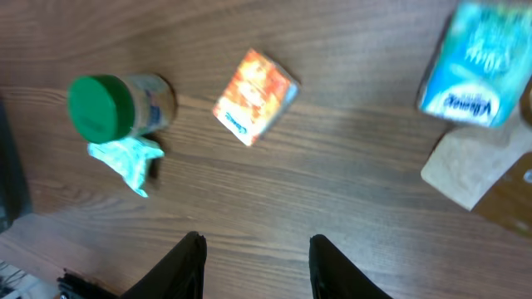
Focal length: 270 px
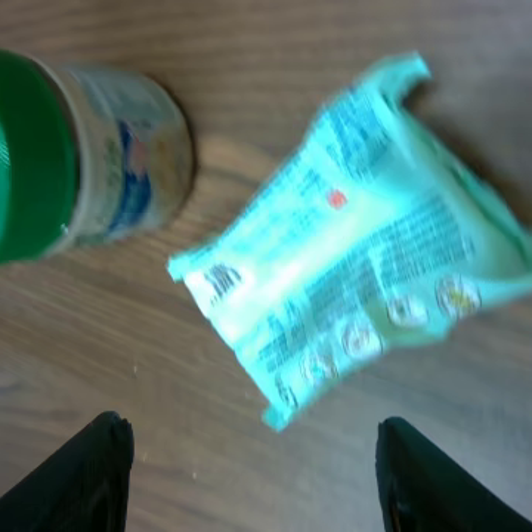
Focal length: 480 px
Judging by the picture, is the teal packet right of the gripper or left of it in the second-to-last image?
right
